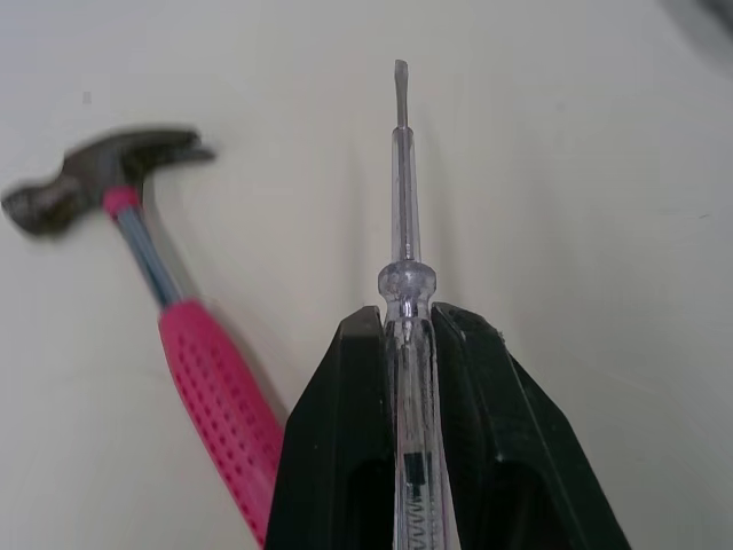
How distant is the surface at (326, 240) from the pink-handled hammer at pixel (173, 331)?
Approx. 5.5 centimetres.
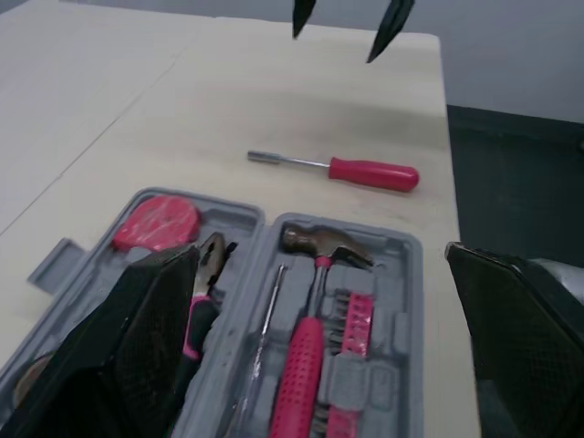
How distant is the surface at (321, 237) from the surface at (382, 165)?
Approx. 11.3 centimetres.
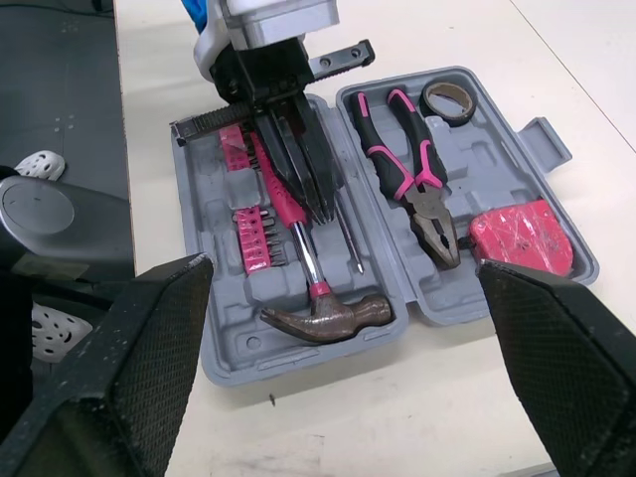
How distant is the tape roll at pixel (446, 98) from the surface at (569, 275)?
Approx. 16.7 centimetres.
